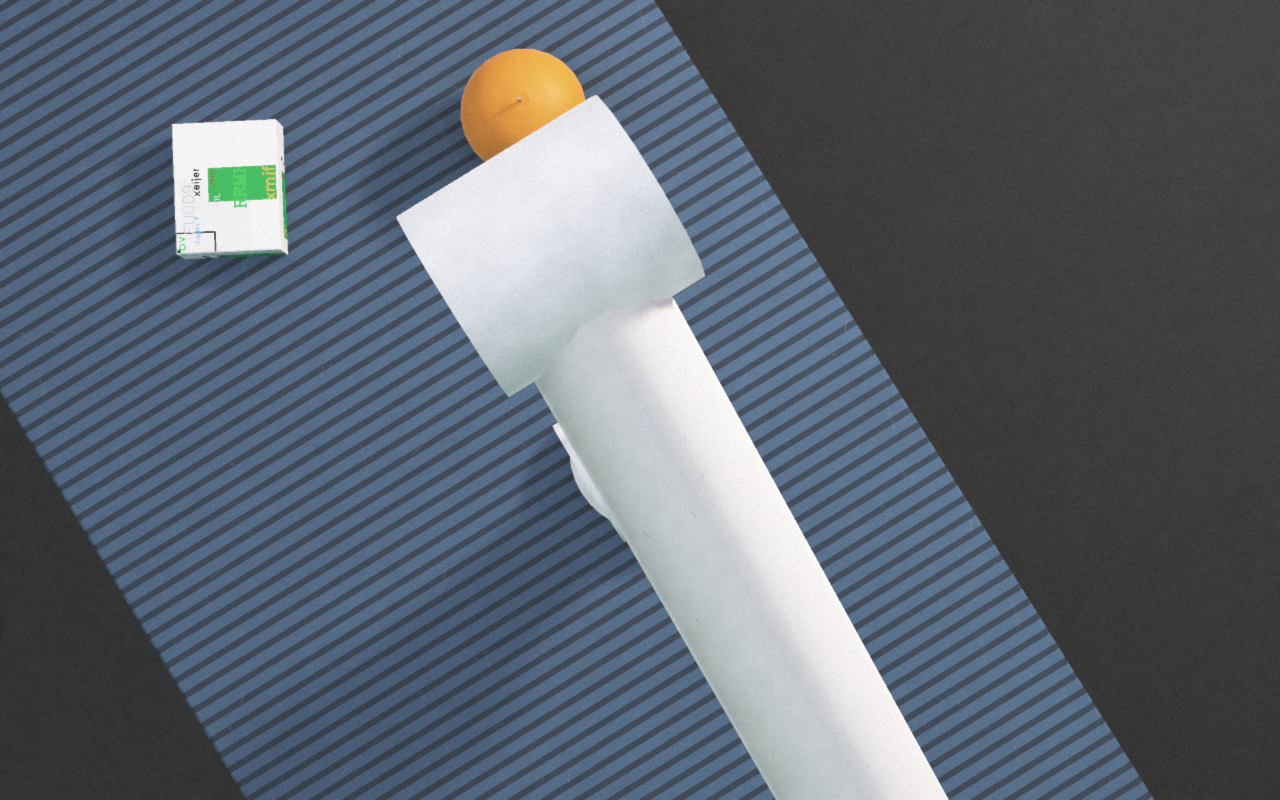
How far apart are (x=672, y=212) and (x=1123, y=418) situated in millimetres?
1358

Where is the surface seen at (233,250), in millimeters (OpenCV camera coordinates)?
(-268, -99, 1304)

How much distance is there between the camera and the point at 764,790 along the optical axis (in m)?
1.315

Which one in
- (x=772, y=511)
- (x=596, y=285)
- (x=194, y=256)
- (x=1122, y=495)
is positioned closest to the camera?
(x=596, y=285)

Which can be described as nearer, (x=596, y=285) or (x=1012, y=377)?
(x=596, y=285)

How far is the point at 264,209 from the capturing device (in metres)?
1.305

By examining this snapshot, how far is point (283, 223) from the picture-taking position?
1.320m

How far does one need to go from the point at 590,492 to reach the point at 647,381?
0.559 m

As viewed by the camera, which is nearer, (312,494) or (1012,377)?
(312,494)

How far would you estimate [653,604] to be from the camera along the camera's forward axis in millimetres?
1321

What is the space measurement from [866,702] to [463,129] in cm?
62.4

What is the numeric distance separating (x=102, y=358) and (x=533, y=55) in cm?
35.5

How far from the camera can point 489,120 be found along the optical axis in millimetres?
1265

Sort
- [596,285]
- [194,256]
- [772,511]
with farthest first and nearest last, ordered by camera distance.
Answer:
[194,256]
[772,511]
[596,285]

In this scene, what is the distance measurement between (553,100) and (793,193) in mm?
760

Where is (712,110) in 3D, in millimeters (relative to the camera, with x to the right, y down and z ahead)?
(49, -196, 1337)

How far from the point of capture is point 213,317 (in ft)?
4.364

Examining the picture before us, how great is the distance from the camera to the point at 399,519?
4.342ft

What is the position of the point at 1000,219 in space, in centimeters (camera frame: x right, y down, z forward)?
(36.3, -18.2, 199.4)

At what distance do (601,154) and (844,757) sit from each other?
25.7 cm

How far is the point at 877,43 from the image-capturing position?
2002 mm

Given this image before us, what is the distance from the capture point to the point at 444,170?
1.335 meters

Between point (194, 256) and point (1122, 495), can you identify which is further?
point (1122, 495)
